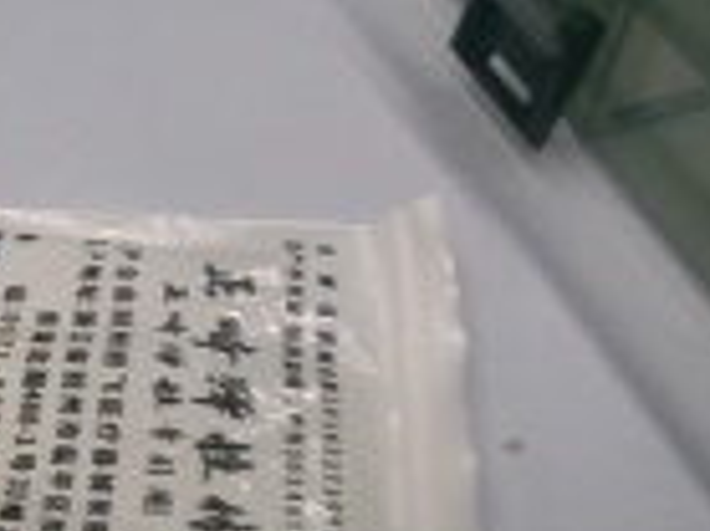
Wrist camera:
3D dist the surface at [114, 293] to the surface at [436, 308] (cm)	5
estimated 3D distance, the surface at [176, 380] to the surface at [385, 283] (cm)	4
the surface at [176, 380] z-depth (cm)	15
